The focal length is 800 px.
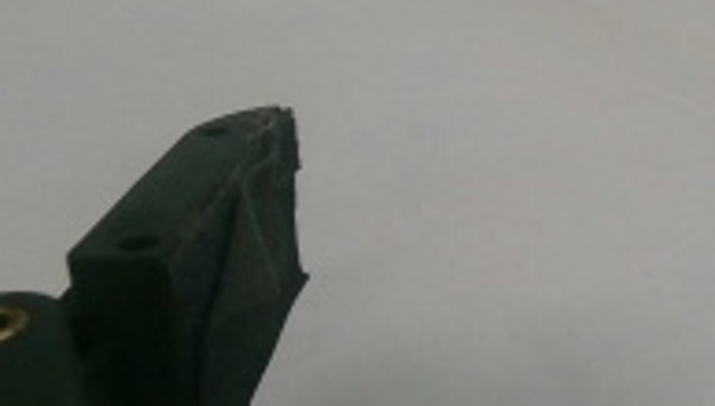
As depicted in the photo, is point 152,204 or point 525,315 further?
point 525,315

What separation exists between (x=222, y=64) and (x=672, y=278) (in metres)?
0.117

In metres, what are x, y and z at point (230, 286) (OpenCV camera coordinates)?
(-0.013, 0.009, 0.091)

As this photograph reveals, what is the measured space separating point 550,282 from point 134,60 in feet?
0.360

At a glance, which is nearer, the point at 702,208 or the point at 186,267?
the point at 186,267

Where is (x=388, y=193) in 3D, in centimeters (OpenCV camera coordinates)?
(0.7, -0.2, 17.7)

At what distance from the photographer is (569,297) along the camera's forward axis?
161mm

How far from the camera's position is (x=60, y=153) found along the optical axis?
7.00 inches

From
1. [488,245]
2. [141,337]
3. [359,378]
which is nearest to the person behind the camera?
[141,337]

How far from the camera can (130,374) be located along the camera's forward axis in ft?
0.267

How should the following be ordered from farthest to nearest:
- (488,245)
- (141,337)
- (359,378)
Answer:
(488,245) > (359,378) > (141,337)

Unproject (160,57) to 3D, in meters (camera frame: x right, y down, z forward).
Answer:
(-0.045, -0.034, 0.200)

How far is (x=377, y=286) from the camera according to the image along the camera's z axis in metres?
0.161

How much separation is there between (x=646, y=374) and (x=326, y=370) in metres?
0.062

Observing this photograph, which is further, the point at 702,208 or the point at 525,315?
the point at 702,208

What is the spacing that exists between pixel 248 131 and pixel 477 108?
0.104 m

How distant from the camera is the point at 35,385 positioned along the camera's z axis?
69mm

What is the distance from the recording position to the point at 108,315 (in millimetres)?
80

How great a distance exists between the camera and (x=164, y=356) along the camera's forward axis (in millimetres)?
80

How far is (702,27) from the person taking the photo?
0.230m

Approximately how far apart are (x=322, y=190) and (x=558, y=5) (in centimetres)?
10.1

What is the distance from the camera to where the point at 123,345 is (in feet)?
0.264
